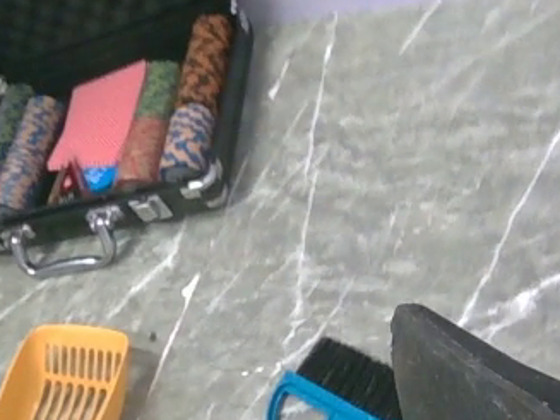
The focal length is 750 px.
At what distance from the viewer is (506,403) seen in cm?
9.5

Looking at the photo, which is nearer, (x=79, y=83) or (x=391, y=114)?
(x=391, y=114)

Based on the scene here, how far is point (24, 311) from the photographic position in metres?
0.614

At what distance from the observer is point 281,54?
673mm

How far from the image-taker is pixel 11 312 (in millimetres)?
619

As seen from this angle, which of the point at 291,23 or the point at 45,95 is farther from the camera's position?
the point at 45,95

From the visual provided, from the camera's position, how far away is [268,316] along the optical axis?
1.662ft

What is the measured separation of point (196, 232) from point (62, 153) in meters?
0.183

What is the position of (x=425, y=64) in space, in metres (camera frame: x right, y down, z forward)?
(0.109, -0.111, 0.588)

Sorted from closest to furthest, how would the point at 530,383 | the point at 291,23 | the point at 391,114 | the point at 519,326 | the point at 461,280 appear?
the point at 530,383 → the point at 519,326 → the point at 461,280 → the point at 391,114 → the point at 291,23

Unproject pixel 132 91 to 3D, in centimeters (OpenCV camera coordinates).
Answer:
(-13.9, -11.0, 68.8)

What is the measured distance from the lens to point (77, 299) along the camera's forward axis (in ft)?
1.950

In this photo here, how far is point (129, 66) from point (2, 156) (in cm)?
15.1

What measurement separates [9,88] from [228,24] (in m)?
0.261

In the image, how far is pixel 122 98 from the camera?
68.8 cm

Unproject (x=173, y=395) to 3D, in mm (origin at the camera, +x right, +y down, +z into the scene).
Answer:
(-73, 126, 498)

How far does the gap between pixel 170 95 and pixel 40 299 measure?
0.208 meters

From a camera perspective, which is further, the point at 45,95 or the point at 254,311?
the point at 45,95

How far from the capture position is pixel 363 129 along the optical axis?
0.574 metres

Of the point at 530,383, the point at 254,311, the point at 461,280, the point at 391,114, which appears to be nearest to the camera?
the point at 530,383

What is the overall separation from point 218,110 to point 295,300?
0.187 metres

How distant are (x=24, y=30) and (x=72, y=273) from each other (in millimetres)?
278

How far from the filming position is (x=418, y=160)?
1.748 ft
